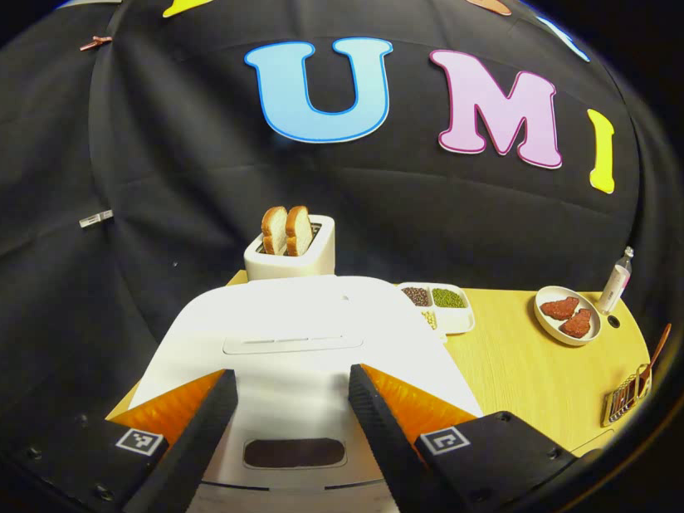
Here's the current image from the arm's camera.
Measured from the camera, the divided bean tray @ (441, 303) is 51.4 centimeters away.
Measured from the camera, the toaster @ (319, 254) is 39.8 centimeters away.
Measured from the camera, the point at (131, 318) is 61.6 centimeters away.
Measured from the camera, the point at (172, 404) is 8.8 centimeters away.
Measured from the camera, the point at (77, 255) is 43.4 centimeters away.
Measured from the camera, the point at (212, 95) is 46.1 centimeters away.
